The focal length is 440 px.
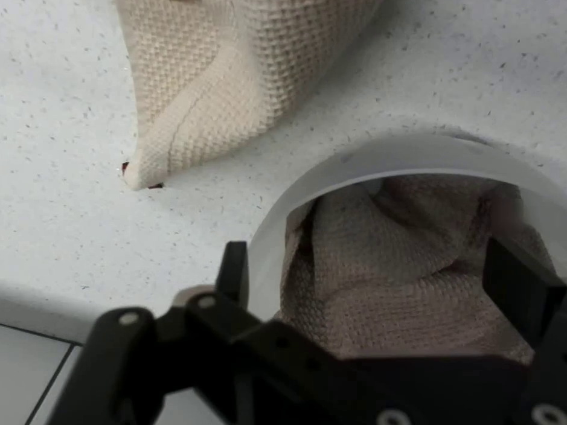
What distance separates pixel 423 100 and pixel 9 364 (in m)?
0.477

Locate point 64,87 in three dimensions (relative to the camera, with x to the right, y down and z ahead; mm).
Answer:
(-137, -79, 279)

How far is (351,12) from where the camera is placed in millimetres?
184

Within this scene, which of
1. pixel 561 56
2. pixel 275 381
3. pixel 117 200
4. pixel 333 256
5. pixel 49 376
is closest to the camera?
pixel 275 381

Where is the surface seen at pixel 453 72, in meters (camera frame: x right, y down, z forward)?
(0.091, -0.075, 0.237)

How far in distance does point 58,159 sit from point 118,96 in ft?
0.261

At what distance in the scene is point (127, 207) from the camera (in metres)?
0.340

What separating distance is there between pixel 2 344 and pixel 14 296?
0.239ft

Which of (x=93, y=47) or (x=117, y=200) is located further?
(x=117, y=200)

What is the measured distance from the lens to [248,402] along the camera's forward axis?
0.099 m

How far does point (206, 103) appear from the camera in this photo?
24.0 centimetres

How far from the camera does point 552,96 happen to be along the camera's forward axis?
0.232 meters

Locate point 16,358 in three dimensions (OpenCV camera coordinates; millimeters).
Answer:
(-282, 154, 467)

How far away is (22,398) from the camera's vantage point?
17.55 inches

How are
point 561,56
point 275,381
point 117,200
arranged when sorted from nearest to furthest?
point 275,381 → point 561,56 → point 117,200

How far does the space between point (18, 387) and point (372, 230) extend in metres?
0.405

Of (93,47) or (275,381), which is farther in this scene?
(93,47)

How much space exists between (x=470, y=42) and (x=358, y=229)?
4.76 inches

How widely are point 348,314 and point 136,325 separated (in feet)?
0.574

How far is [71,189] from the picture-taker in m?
0.336

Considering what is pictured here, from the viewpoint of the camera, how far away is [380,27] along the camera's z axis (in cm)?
22.7

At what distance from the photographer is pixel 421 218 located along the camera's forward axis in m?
0.281

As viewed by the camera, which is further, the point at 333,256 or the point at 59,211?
the point at 59,211
